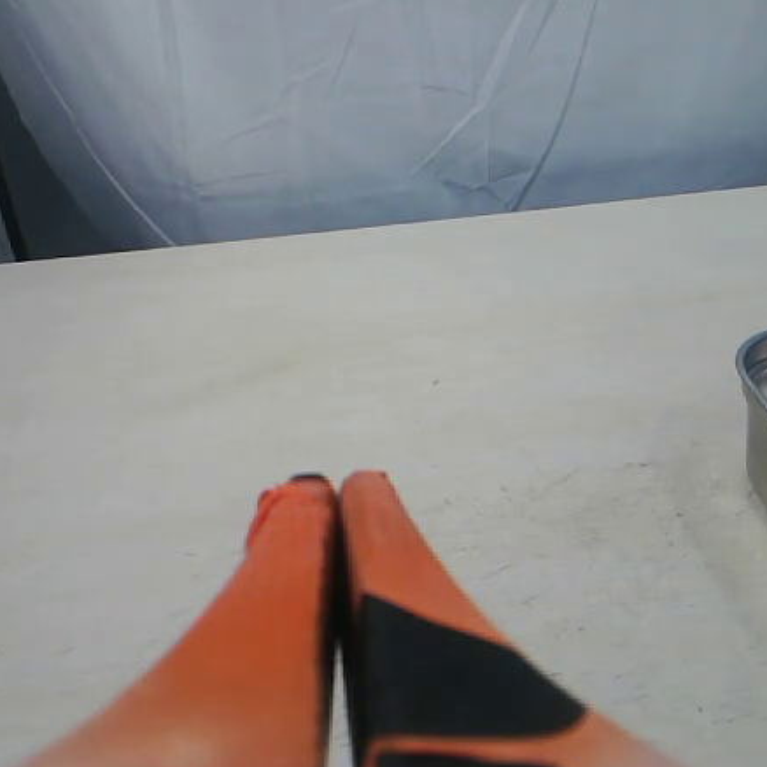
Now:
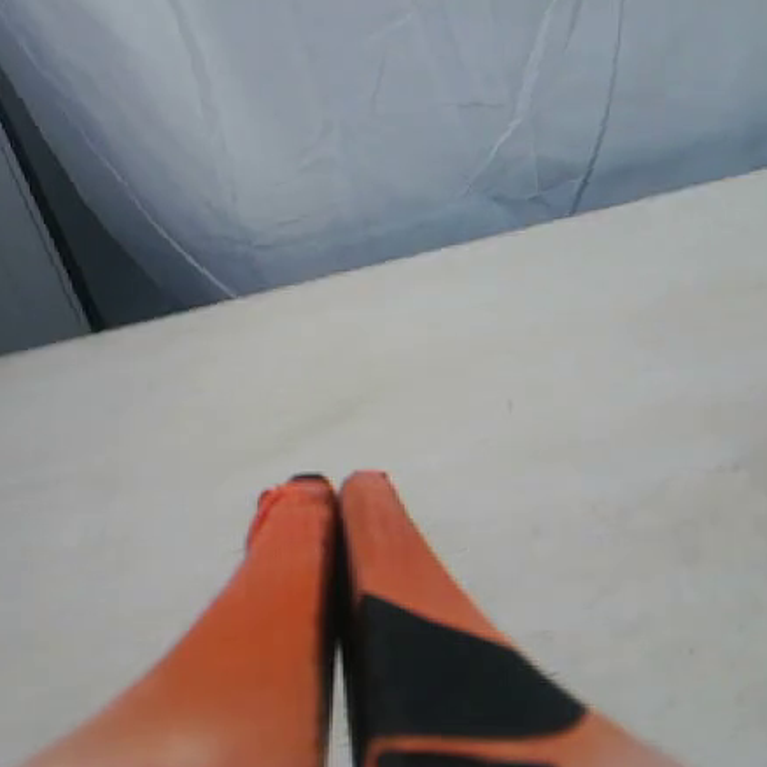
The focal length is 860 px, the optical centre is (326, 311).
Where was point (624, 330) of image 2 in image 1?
[554, 325]
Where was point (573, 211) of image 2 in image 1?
[518, 205]
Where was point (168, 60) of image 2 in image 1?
out of view
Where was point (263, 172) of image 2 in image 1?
[218, 122]
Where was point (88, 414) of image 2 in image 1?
[7, 341]
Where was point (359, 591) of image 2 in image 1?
on the gripper
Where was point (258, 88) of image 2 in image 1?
[224, 35]
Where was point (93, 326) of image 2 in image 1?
[18, 257]
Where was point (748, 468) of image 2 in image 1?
[655, 468]
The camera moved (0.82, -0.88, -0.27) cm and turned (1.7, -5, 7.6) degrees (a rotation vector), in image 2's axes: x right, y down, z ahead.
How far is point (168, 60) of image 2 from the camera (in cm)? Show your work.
Match in image 1: out of view, so can't triangulate
Depth by eye ≈ 68.8 cm
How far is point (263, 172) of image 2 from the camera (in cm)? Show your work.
Match in image 1: (218, 122)
Lens distortion: small
With the camera's turn undone = (218, 122) rotated by (-1.7, 5, -7.6) degrees = (272, 161)
Disparity in y = 161 − 172 = -11 px
Pixels from centre = 161 − 311 = -150 px
Depth = (focal length × move down − pixels from centre × move ahead) ÷ disparity = (860 × (-0.88) − (-150) × (-0.27)) ÷ (-11) = (-756.8 − 40.5) ÷ (-11) = -797.3 ÷ (-11) = 72.5 cm
